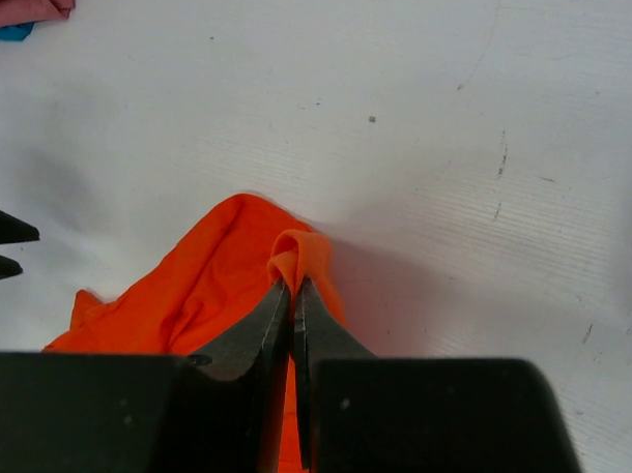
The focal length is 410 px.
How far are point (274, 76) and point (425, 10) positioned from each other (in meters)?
0.147

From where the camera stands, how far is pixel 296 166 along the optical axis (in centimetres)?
38.1

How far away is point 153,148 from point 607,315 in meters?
0.454

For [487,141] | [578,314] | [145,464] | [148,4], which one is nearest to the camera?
[145,464]

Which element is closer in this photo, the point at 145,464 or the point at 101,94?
the point at 145,464

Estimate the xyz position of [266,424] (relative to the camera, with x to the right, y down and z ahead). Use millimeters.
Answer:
(-8, 30, 63)

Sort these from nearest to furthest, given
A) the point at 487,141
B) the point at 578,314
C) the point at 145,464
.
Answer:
the point at 145,464
the point at 578,314
the point at 487,141

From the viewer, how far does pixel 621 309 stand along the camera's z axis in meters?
0.271

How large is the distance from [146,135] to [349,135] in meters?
0.252

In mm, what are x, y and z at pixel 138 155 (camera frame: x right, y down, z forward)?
(-208, -95, 473)

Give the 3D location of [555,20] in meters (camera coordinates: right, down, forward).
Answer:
(0.173, -0.156, 0.292)

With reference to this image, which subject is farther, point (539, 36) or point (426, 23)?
point (426, 23)

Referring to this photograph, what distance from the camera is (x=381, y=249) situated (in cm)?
34.4

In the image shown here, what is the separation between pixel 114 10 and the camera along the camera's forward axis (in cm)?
49.8

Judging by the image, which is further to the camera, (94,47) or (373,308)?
(94,47)

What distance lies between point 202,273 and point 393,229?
0.196 meters

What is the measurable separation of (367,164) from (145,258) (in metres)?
0.279

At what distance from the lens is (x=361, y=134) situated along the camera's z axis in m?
0.354

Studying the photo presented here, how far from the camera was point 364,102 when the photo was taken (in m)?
0.354

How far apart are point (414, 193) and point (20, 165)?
570 mm

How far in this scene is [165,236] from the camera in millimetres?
450

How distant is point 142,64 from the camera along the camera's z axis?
1.556 ft

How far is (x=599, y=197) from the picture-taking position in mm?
278
